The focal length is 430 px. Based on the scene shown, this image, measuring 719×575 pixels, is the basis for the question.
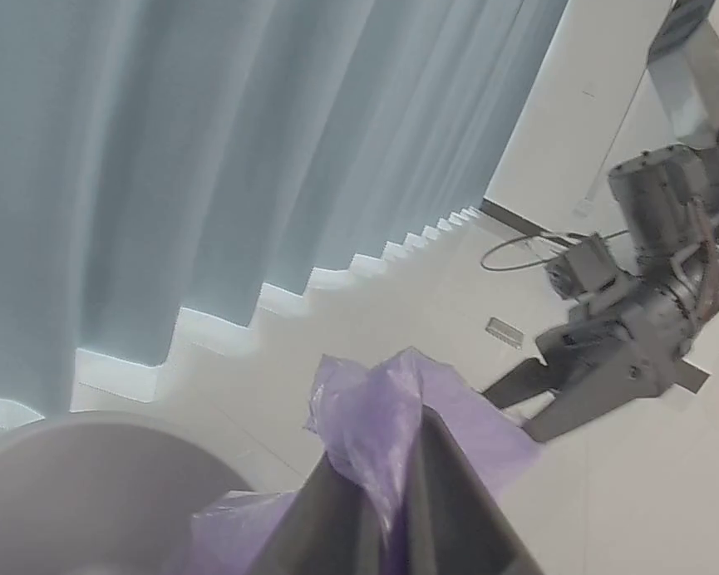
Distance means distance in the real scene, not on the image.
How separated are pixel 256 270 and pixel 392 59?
452mm

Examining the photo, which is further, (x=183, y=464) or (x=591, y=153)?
(x=591, y=153)

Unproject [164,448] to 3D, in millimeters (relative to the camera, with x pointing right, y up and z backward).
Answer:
(-156, -134, -334)

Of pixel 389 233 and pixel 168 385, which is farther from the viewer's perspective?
pixel 389 233

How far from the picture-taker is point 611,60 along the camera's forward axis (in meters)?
1.919

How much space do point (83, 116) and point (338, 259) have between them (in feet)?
2.783

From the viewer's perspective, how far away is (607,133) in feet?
6.884

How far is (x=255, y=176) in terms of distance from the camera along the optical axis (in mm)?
630

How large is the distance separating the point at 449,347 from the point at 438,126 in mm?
610

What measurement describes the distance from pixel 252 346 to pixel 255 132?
40.1 centimetres

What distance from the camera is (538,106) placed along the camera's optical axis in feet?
7.192

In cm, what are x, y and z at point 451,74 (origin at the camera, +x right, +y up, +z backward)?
(24.2, 54.9, -101.6)

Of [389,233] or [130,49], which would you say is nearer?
[130,49]

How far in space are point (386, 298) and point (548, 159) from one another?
1698mm

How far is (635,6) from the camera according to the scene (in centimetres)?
172.7

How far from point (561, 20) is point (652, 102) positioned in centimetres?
69.7

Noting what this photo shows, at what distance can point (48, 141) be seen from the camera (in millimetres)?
309

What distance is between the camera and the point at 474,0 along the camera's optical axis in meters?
0.867

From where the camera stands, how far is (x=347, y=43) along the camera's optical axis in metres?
0.550

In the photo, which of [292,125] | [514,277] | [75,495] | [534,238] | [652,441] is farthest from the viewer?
[534,238]

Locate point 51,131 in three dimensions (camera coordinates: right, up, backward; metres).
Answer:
(-0.264, 0.119, -0.305)

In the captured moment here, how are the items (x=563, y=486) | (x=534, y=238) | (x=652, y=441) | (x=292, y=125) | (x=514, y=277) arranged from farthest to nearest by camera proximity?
(x=534, y=238), (x=514, y=277), (x=652, y=441), (x=563, y=486), (x=292, y=125)

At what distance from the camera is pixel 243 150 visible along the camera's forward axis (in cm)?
60.4
